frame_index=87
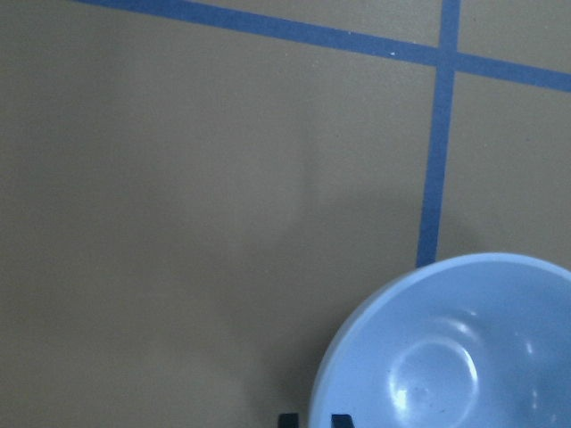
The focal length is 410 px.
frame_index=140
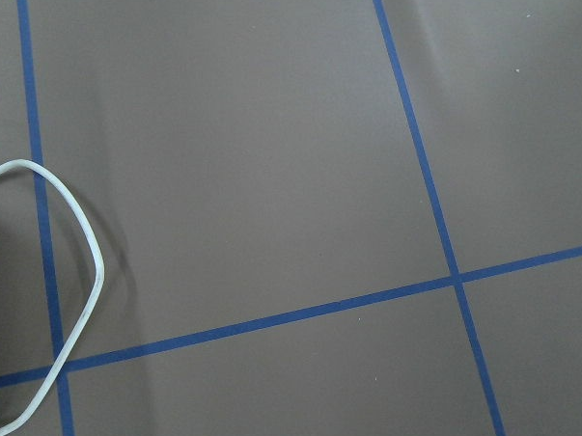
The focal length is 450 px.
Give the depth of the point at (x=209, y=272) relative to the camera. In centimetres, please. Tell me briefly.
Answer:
The point at (x=209, y=272) has a depth from the camera of 45.1 cm.
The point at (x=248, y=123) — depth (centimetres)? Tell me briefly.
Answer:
The distance from the camera to the point at (x=248, y=123) is 48.9 cm.
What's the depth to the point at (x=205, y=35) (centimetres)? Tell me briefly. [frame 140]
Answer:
The distance from the camera to the point at (x=205, y=35) is 50.5 cm.
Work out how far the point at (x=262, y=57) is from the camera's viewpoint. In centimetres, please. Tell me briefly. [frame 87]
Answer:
The range from the camera to the point at (x=262, y=57) is 19.8 cm.
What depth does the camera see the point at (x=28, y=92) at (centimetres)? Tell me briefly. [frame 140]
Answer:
The range from the camera to the point at (x=28, y=92) is 46.6 cm.
